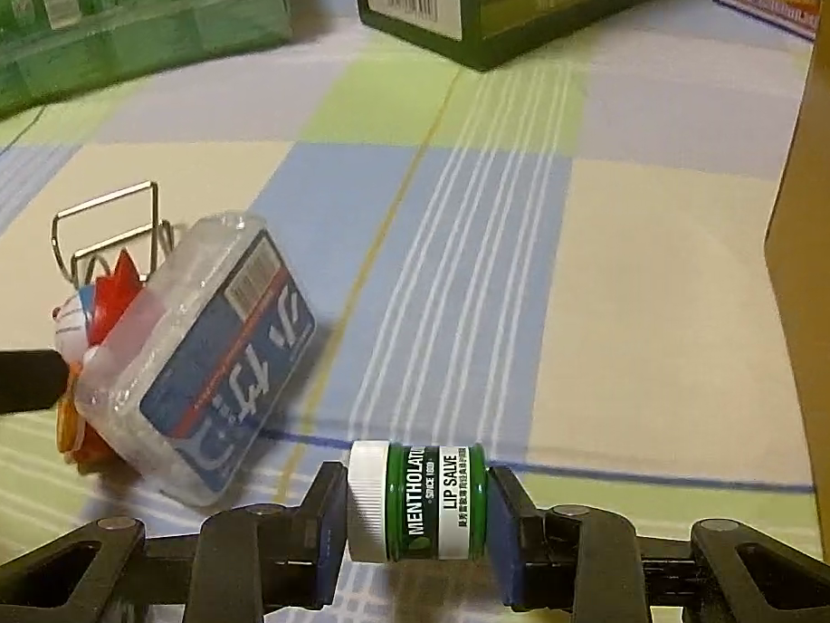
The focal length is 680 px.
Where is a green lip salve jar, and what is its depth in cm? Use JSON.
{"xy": [415, 503], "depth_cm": 13.4}
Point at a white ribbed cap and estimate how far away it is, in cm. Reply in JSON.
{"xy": [369, 454], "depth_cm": 14.1}
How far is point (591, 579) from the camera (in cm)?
7.7
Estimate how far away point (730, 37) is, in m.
0.42
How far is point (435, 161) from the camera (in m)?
0.33
